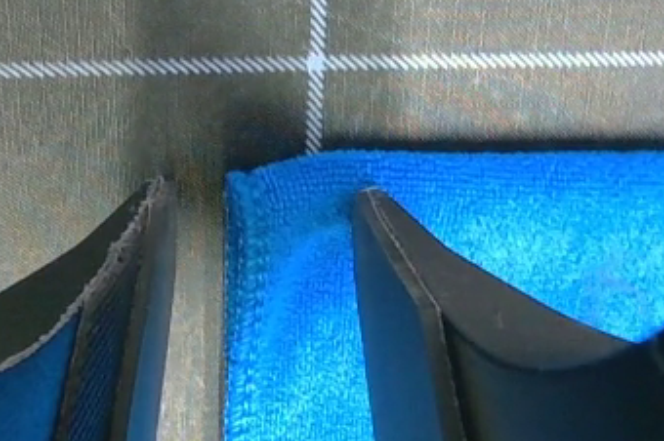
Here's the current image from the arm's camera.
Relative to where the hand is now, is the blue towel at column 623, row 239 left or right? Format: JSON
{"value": "right"}

